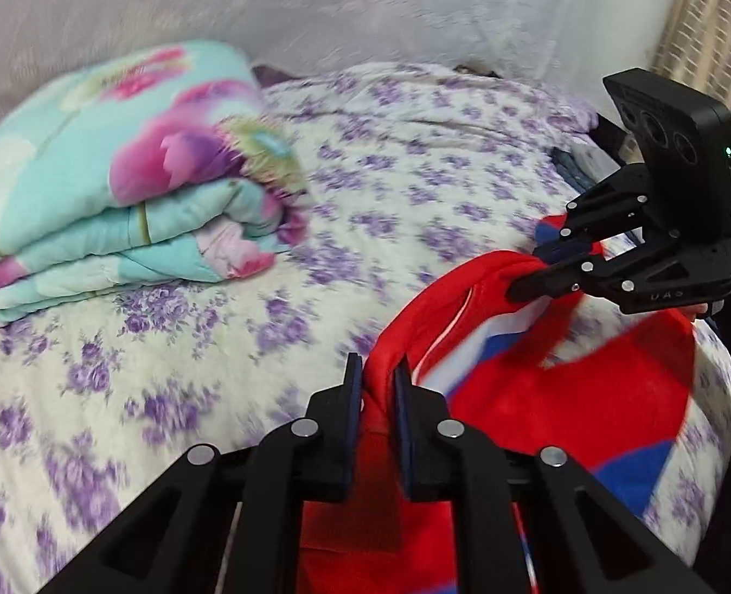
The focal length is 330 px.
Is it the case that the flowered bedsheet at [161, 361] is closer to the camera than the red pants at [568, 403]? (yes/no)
Yes.
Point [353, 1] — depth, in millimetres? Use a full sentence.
The estimated depth of point [353, 1] from the camera is 436 mm.
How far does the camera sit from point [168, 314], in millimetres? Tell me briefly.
Looking through the camera, point [168, 314] is about 226 mm away.
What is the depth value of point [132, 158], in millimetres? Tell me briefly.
Along the camera's viewing axis, point [132, 158] is 180 mm out.
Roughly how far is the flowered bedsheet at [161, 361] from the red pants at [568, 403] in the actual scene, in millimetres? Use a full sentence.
A straight line from the flowered bedsheet at [161, 361] to the red pants at [568, 403] would be 331 mm long.
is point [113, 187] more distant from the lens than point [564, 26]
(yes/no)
No.
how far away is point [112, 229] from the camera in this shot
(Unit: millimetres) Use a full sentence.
The estimated depth of point [112, 229] from the camera is 194 mm.
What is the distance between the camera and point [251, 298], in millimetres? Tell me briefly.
From the lens, point [251, 298] is about 253 mm away.
